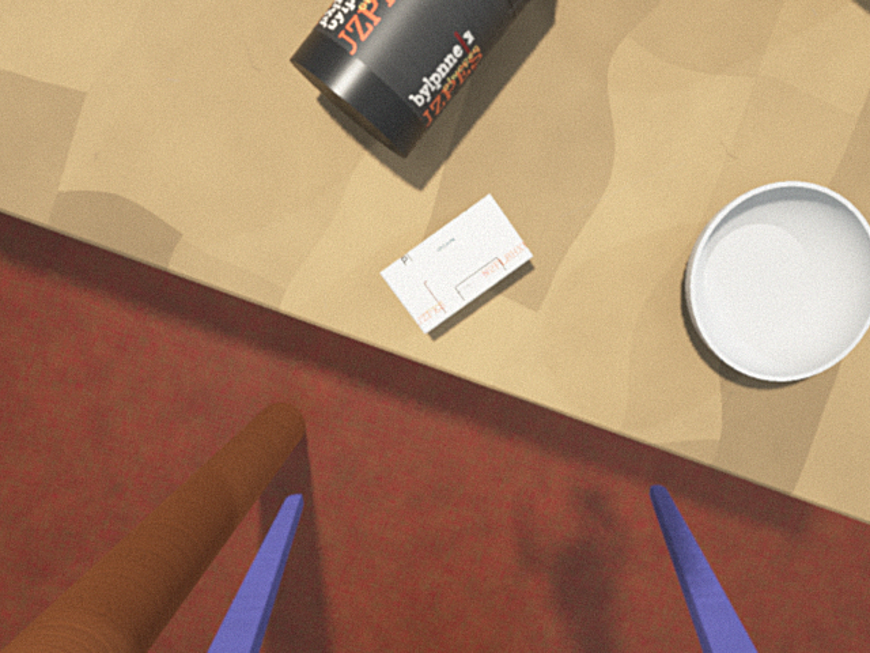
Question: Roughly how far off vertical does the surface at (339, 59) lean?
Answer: 74 deg

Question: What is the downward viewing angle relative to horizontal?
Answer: 83 deg

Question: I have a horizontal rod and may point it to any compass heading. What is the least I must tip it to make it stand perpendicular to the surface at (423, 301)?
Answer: 90 deg

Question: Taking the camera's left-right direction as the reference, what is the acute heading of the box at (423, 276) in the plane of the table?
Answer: 36 deg

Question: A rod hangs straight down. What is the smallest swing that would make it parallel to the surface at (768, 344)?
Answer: 48 deg

